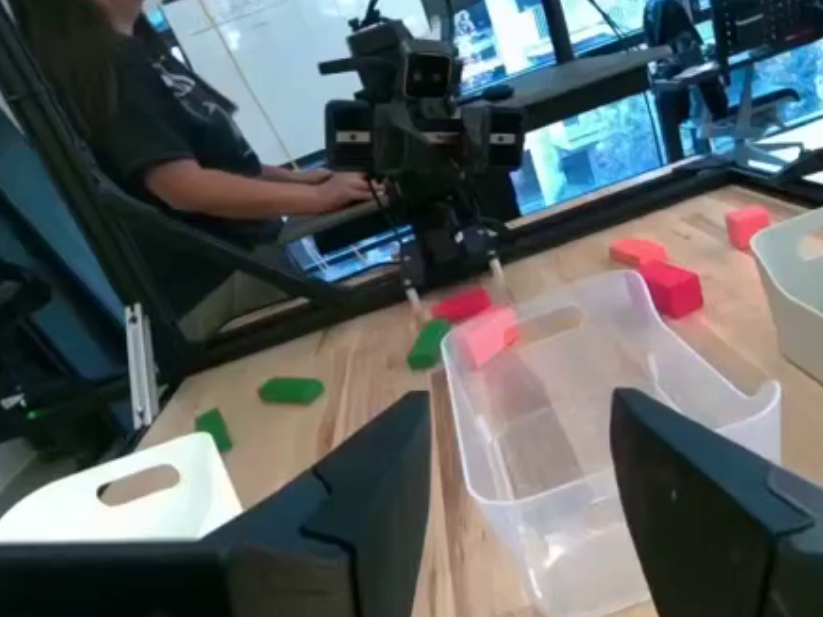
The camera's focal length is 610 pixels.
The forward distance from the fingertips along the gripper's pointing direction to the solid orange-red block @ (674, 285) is 15 inches.
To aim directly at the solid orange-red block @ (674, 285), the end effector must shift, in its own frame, down.
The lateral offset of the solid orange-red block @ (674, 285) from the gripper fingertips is 6 inches right.
